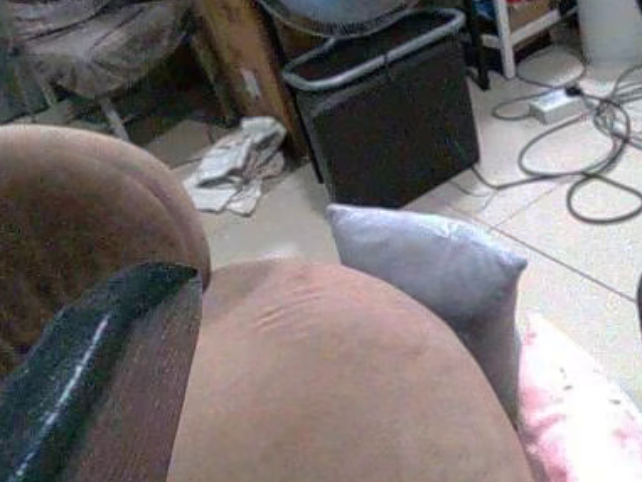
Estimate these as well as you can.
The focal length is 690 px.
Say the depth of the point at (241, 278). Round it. Close to 0.84 metres.
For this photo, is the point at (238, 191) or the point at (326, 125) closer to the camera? Going with the point at (326, 125).
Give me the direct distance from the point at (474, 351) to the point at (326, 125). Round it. Looks like 0.69 metres.
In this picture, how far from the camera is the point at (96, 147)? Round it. I'd say 0.79 metres.
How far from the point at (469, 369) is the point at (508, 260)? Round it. Just about 0.16 metres.
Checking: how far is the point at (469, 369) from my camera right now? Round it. Estimated at 0.63 metres.
